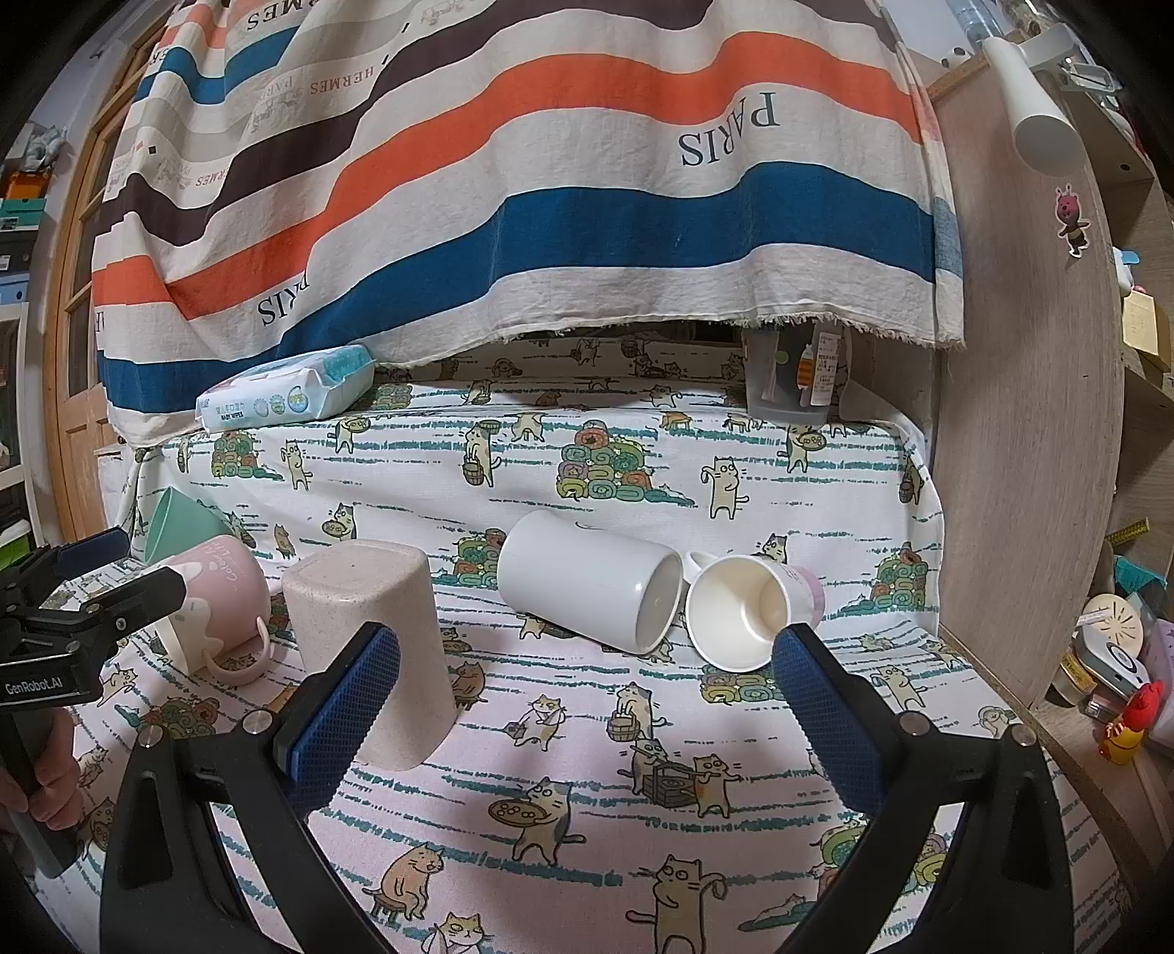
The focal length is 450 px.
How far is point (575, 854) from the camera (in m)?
0.147
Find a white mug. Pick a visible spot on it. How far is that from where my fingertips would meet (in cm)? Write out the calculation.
Where the fingertips would meet: pixel (590, 619), depth ≈ 12.9 cm
White mug: pixel (621, 597), depth ≈ 27.5 cm
Ahead = object depth - fingertip depth = 27.5 - 12.9 = 14.6 cm
Right of the fingertips ≈ 2.1 cm
Down from the fingertips ≈ 2.7 cm
Distance = sqrt(ahead^2 + right^2 + down^2) = sqrt(14.6^2 + 2.1^2 + 2.7^2) = 15.0 cm
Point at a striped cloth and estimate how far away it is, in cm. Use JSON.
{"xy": [417, 180], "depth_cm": 33.0}
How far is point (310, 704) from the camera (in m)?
0.071
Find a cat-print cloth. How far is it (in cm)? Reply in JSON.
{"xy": [601, 800], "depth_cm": 17.8}
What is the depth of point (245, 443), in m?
0.380
